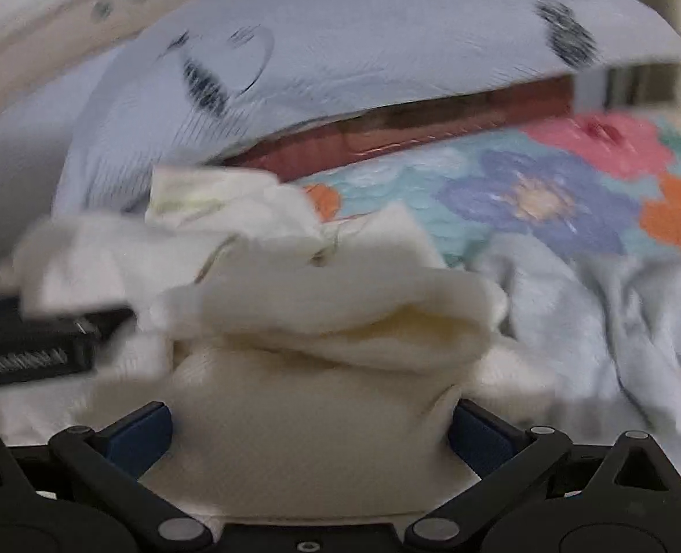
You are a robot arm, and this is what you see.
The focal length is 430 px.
Is point column 627, row 316 nearer to the camera than point column 545, row 391, or the other way round? Format: JSON
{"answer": "point column 545, row 391"}
Is point column 185, row 206 or the rumpled pale blue cloth at column 633, row 323 the nearer one? Format: JSON
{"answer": "rumpled pale blue cloth at column 633, row 323"}
how far between point column 545, row 391 and the rumpled pale blue cloth at column 633, row 323
I need it in cm. Format: JSON
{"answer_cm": 9.3}
Identify the one closer to the camera: point column 457, row 367 or point column 479, row 222. Format: JSON
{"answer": "point column 457, row 367"}
